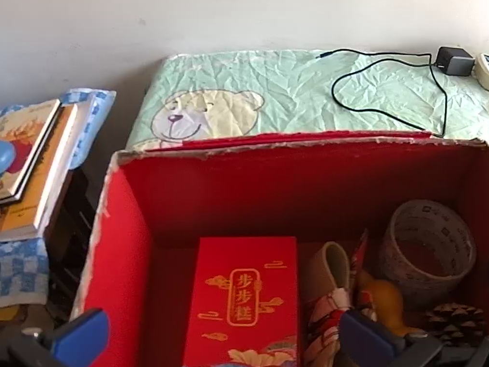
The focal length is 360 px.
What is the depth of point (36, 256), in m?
0.378
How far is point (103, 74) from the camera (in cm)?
62.8
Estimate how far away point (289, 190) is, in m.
0.278
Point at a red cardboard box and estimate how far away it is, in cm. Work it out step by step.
Position in the image: (244, 314)
Opposite edges: (188, 321), (297, 321)
Apparent size = 297 - 188 = 109 px
True size ≈ 7.9 cm
Depth = focal length × true size / apparent size = 360 × 7.9 / 109 = 26.1 cm
